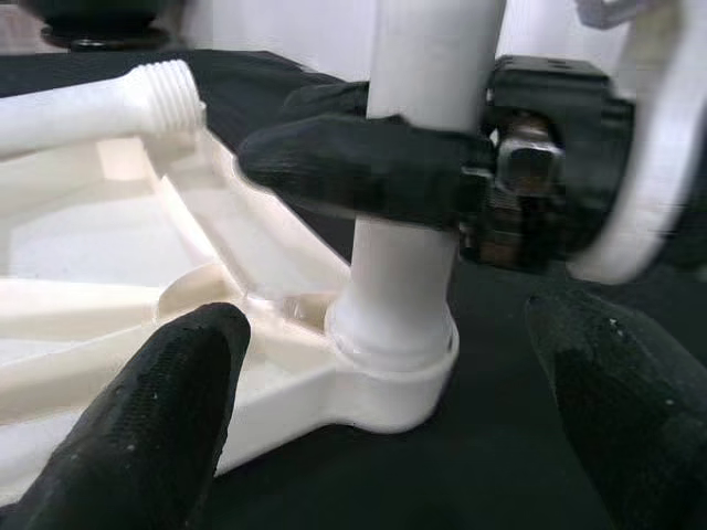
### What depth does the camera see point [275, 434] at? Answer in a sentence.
It's 154 mm away.

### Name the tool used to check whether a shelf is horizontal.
A spirit level

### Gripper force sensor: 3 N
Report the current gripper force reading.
3 N

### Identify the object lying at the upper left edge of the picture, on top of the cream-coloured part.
It is a white plastic tube with a ridged end.

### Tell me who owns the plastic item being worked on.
I can't tell from the photo.

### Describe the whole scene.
A black-fingered robotic gripper is around an upright white tube that stands in the corner of a cream plastic piece. The piece has raised ribs and rests on a black cloth, with a pale surface behind it.

